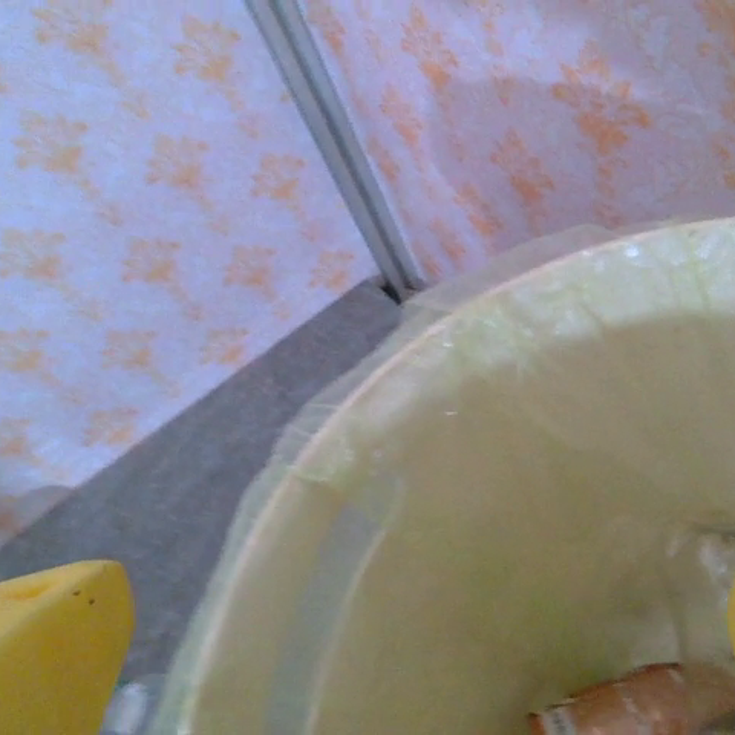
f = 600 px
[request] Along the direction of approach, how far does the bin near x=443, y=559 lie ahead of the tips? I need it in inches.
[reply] 4.1 inches.
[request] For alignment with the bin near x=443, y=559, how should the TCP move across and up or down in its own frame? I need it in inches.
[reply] Right: 0.2 inches; down: 3.8 inches.
